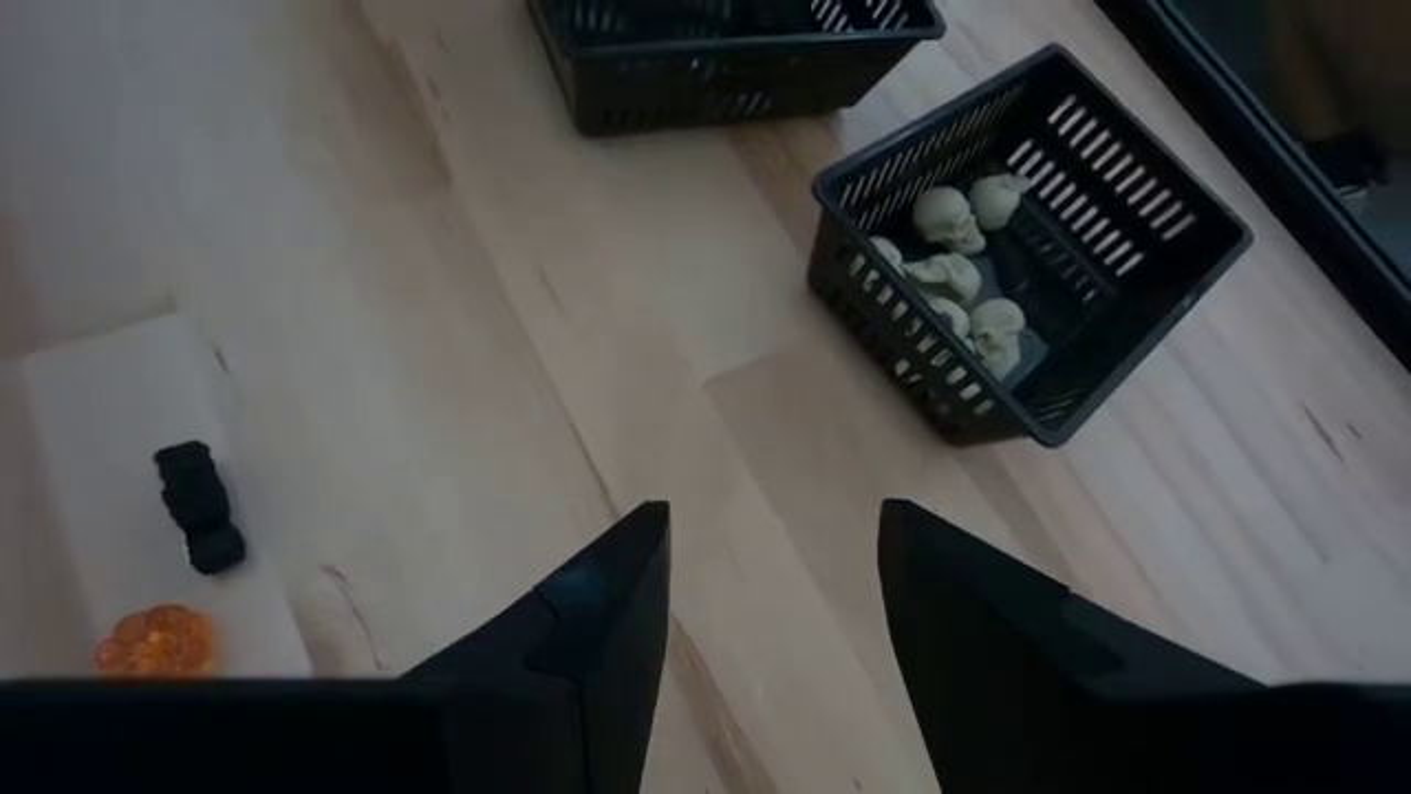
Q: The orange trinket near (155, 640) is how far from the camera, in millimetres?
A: Approximately 178 millimetres.
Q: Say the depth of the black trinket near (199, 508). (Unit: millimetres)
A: Approximately 189 millimetres.
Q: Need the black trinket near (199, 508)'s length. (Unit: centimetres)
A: Approximately 3.6 centimetres.
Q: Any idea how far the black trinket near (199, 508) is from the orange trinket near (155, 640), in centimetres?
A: Approximately 3.4 centimetres.
